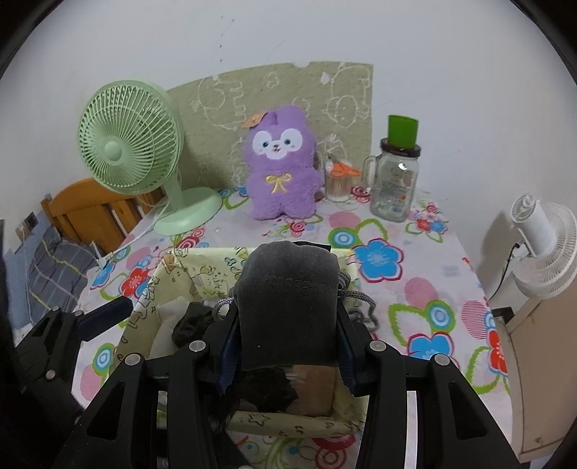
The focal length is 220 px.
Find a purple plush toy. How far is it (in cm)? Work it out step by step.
Pixel: (283, 183)
Edges: (248, 165), (313, 161)
Apparent size = sqrt((313 - 248)**2 + (165 - 161)**2) = 65 px
Real size ~ 11.8 cm
Depth = focal length * real size / apparent size = 220 * 11.8 / 65 = 39.9 cm
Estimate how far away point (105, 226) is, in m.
0.66
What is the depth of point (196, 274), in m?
0.24
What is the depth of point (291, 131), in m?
0.36
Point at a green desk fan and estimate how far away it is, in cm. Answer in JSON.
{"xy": [131, 135], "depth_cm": 23.8}
